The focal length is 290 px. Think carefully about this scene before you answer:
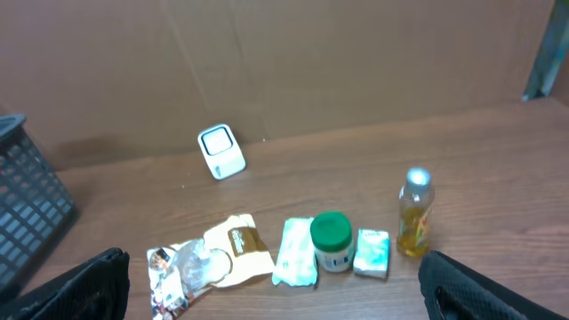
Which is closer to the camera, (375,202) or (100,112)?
(375,202)

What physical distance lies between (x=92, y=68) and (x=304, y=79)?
0.56m

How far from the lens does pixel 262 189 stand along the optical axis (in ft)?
2.25

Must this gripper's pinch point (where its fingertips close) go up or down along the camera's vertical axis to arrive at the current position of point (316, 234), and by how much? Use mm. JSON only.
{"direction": "down", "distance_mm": 84}

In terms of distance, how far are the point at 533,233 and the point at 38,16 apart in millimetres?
1107

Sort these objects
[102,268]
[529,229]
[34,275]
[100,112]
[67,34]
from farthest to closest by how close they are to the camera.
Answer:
[100,112] → [67,34] → [34,275] → [529,229] → [102,268]

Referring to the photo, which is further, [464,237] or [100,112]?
[100,112]

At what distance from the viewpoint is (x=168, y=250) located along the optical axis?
58.0 cm

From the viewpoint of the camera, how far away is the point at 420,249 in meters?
0.46

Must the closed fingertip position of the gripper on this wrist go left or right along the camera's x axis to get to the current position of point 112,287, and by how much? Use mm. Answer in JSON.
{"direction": "left", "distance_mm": 51}

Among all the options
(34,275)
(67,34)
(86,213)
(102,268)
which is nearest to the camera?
(102,268)

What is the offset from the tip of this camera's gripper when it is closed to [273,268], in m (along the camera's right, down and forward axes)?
(-0.015, 0.161, 0.416)

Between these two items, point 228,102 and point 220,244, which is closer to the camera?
point 220,244

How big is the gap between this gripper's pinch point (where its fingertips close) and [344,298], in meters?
0.41

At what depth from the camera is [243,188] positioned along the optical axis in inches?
27.80

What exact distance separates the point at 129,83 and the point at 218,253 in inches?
21.14

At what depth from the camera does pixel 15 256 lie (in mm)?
592

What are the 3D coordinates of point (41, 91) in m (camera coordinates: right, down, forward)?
(-0.690, -0.194, 0.818)

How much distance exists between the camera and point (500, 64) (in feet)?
2.14

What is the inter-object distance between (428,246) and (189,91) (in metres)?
0.66

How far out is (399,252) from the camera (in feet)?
1.59

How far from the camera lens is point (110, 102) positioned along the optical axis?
0.82 m

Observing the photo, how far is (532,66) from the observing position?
2.126 ft

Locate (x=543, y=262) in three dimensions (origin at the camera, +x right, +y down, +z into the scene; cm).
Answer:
(38.6, 15.3, 42.2)

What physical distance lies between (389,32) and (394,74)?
0.332 feet

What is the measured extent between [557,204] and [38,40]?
1.17 metres

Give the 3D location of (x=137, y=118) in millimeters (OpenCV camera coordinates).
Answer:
(-427, -118, 847)
